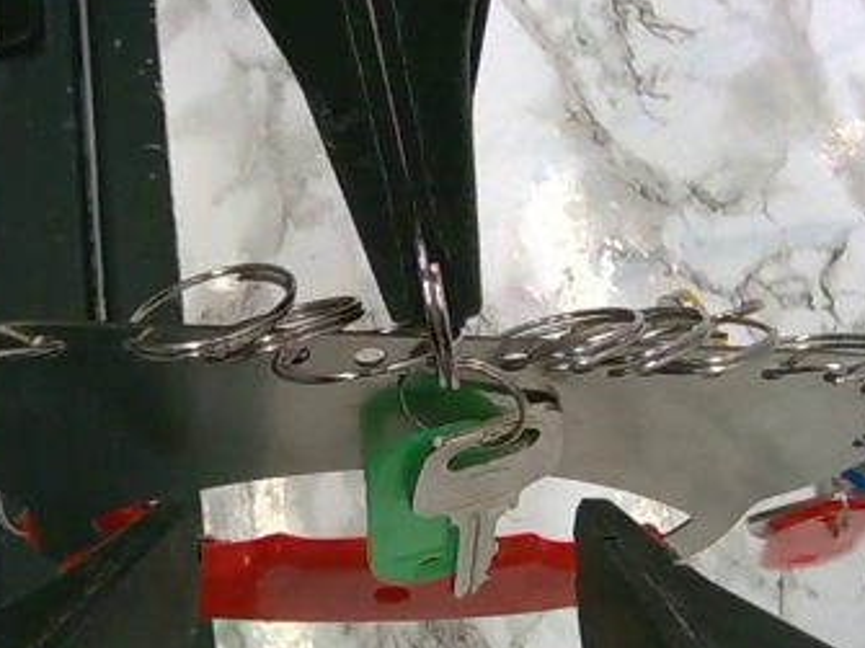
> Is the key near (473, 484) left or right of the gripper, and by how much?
1.3 cm to the right
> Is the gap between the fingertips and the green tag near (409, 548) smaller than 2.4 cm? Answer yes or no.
yes
